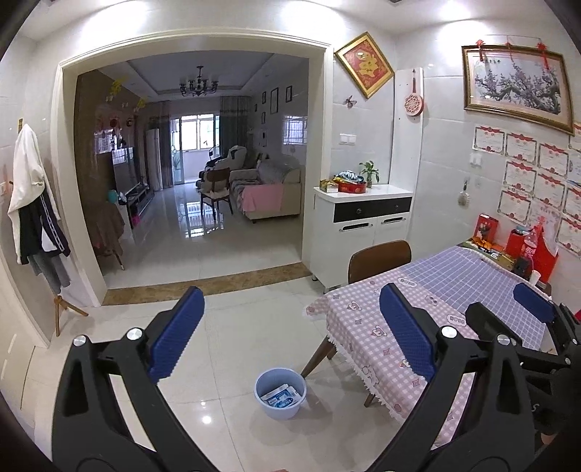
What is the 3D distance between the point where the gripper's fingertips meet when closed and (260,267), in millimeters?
2177

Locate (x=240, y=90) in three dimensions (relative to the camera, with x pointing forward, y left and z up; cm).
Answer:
(467.6, 127.4, 321.2)

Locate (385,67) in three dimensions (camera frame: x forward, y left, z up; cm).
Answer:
(157.1, -85.1, 143.2)

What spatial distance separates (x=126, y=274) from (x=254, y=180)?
2.987m

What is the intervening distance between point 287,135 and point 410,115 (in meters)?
2.393

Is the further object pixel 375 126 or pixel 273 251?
pixel 273 251

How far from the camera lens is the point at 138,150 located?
3.980 meters

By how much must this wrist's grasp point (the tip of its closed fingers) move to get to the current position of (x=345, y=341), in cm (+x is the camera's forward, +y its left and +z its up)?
(51.8, -17.2, -35.5)

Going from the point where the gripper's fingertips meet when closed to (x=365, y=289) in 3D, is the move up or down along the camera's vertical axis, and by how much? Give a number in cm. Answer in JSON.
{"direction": "down", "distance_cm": 22.8}

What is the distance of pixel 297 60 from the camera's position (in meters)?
2.797

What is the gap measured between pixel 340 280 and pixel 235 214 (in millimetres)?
2288

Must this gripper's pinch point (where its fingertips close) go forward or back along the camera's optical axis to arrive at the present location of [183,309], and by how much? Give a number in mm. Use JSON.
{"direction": "back", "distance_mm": 35}

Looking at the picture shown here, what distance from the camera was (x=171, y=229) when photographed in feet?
9.803

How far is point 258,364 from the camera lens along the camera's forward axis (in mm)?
1181

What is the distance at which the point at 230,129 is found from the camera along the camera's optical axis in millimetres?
5458

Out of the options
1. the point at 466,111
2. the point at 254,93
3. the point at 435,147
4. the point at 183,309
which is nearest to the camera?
the point at 183,309

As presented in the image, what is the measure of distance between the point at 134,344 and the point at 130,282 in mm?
2395

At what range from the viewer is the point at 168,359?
0.075 meters

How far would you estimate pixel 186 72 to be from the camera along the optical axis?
9.889 feet

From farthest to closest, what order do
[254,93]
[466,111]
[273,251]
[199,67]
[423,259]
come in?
1. [254,93]
2. [199,67]
3. [273,251]
4. [466,111]
5. [423,259]

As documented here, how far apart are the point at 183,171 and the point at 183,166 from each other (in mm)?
138

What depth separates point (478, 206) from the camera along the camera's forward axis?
1.236 m

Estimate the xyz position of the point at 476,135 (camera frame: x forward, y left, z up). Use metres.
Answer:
(1.126, -1.338, 0.641)

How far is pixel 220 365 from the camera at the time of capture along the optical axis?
3.745ft

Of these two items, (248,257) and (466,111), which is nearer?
(466,111)

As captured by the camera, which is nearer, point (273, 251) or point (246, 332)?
point (246, 332)

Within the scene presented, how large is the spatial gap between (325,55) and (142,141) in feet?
16.019
